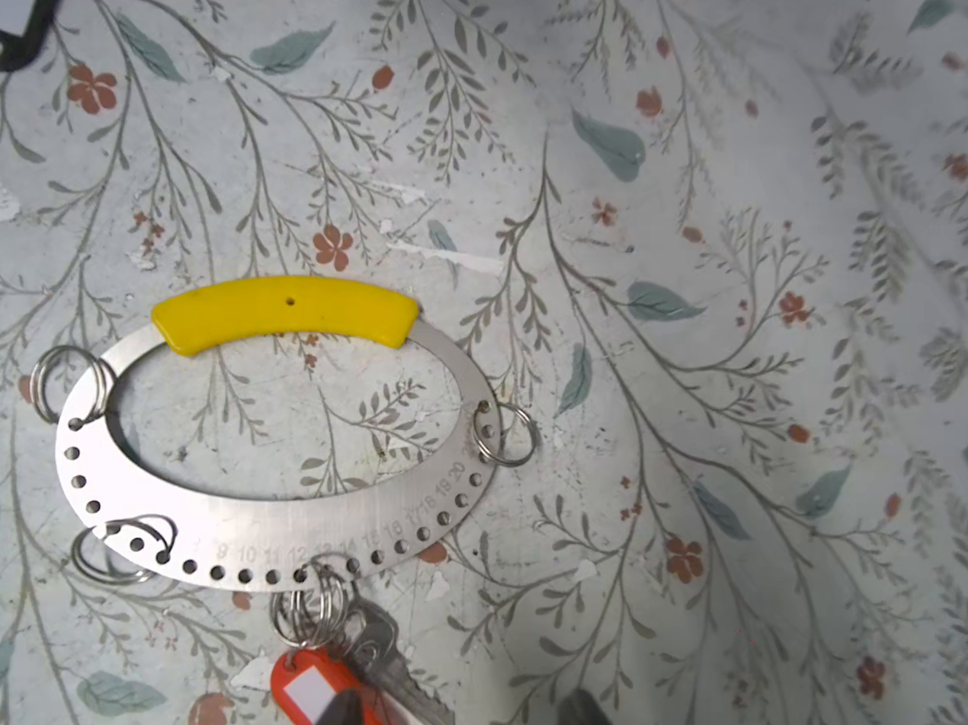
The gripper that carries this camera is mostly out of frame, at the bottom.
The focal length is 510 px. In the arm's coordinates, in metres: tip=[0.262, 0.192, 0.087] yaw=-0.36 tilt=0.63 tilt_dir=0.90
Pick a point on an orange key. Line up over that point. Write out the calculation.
Orange key: at (392, 662)
Spot straight below the gripper: (407, 623)
Offset right in the image ≈ -0.004 m
Offset up in the image ≈ -0.011 m
Image right, in the arm's axes = (cos(yaw), sin(yaw)) = (cos(-0.36), sin(-0.36)) = (0.936, -0.352)
Image up, in the arm's axes = (-sin(yaw), cos(yaw)) = (0.352, 0.936)
Move = offset right · image right + offset up · image up = -0.004 · (0.936, -0.352) + (-0.011) · (0.352, 0.936) = (-0.008, -0.009) m
Target = tip + move = (0.262, 0.192) + (-0.008, -0.009) = (0.254, 0.183) m
Length of the move = √((-0.008)² + (-0.009)²) = 0.012 m
Lined up before moving (within 0.02 m)? 0.012 < 0.02, so yes
